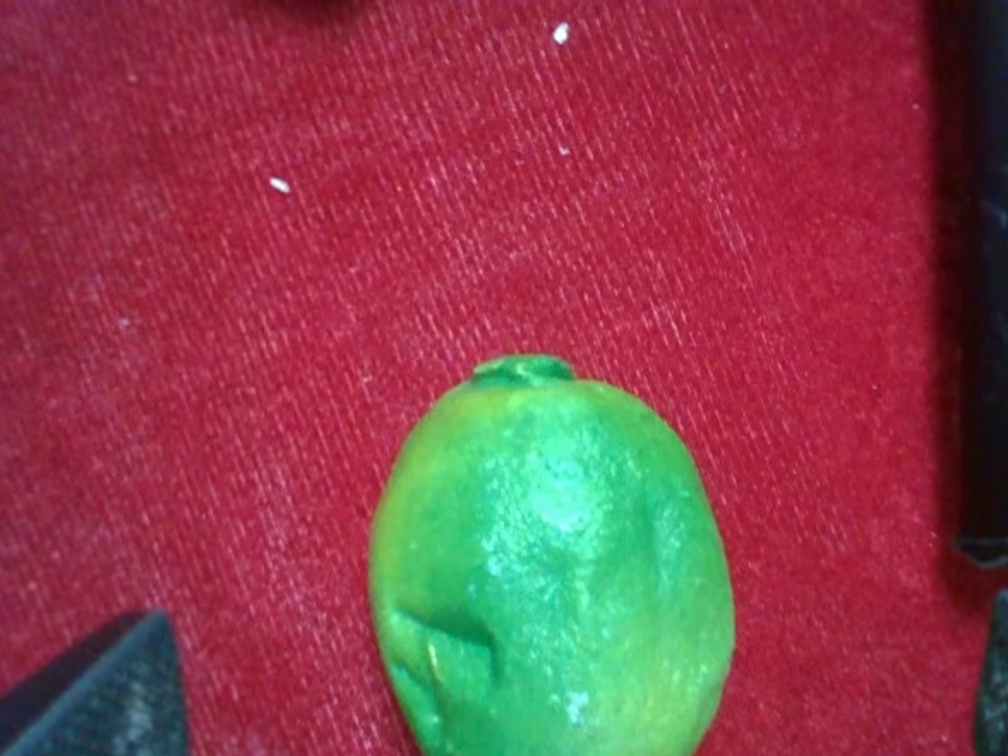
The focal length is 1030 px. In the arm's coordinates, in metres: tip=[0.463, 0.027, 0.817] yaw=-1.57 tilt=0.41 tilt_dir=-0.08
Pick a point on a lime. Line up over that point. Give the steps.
Lime: pixel (552, 604)
Spot straight below the gripper: (562, 627)
Gap right in the image ≈ -0.002 m
Gap up in the image ≈ 0.003 m
Image right, in the arm's axes = (cos(yaw), sin(yaw)) = (cos(-1.57), sin(-1.57)) = (0.001, -1.000)
Image up, in the arm's axes = (-sin(yaw), cos(yaw)) = (1.000, 0.001)
Move = gap right × image right + gap up × image up = -0.002 × (0.001, -1.000) + 0.003 × (1.000, 0.001) = (0.003, 0.002) m
Goal = tip + move = (0.463, 0.027) + (0.003, 0.002) = (0.466, 0.029) m
Distance to move = √(0.003² + 0.002²) = 0.004 m
Lined up already (within 0.02 m)? 0.004 < 0.02, so yes
